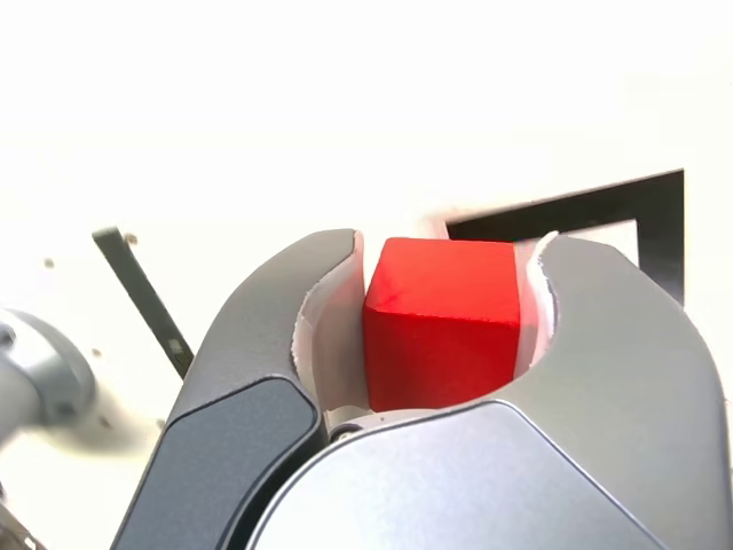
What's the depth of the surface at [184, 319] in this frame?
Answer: 0.266 meters.
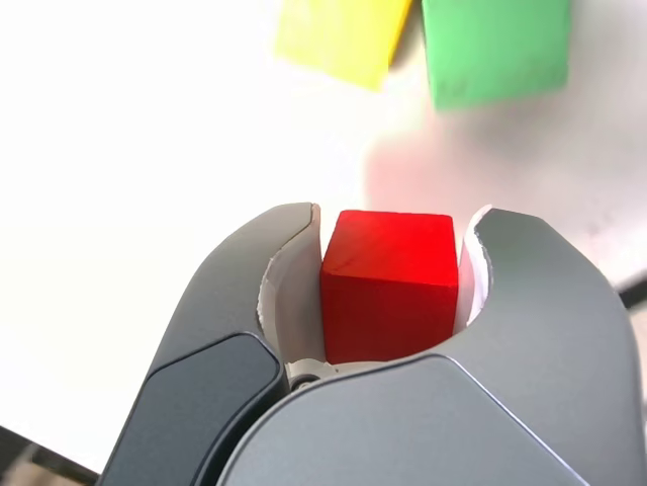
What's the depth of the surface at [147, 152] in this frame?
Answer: 0.208 meters.
